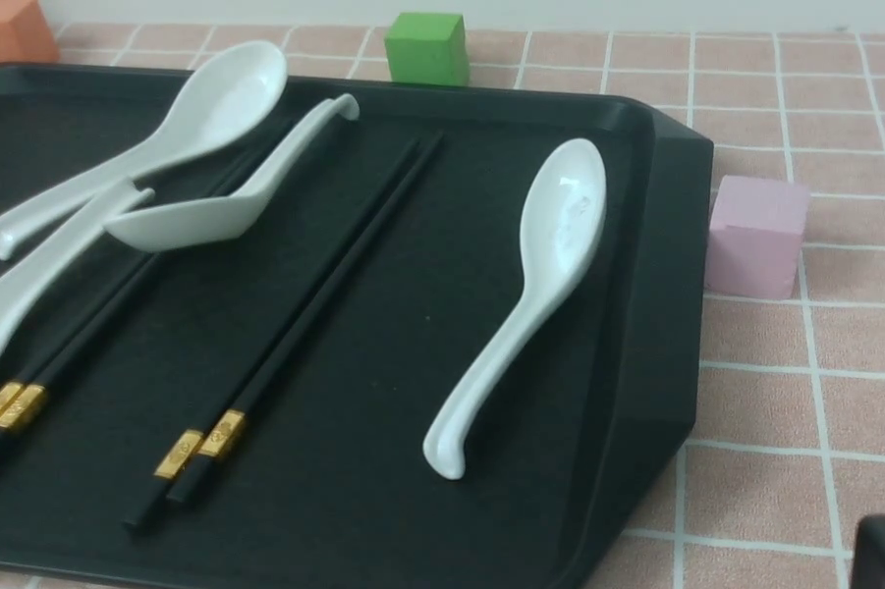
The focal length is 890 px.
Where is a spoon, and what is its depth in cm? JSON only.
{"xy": [564, 207], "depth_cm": 38.4}
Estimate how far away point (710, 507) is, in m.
0.30
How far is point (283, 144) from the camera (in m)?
0.43
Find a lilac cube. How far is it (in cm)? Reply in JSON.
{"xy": [760, 204], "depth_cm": 36.8}
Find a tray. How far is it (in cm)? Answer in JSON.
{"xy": [332, 531], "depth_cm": 29.2}
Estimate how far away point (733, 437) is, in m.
0.32
